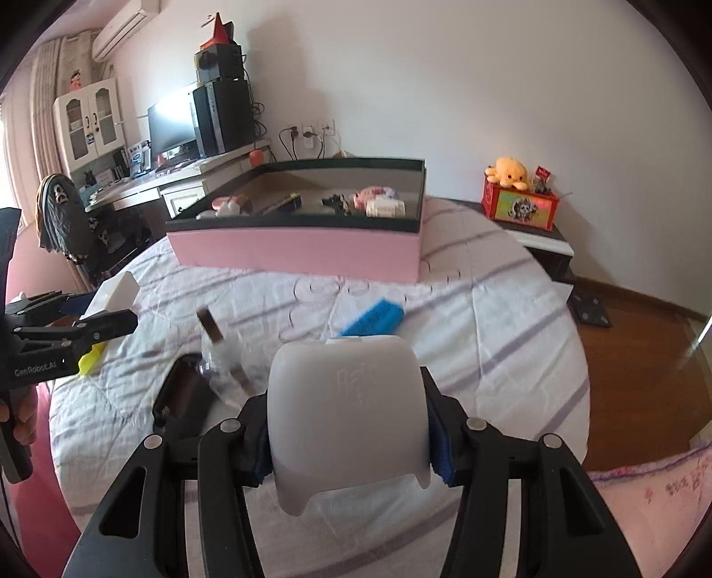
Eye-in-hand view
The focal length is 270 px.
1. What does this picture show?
A gripper holds a white plastic object over a cloth-covered table with a pink and black box on it, in a room with a computer desk and a stuffed toy in the background.
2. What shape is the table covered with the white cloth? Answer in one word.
Round
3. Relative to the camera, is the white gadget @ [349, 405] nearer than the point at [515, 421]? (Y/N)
Y.
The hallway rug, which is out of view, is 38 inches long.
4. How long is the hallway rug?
The hallway rug is 38 inches long.
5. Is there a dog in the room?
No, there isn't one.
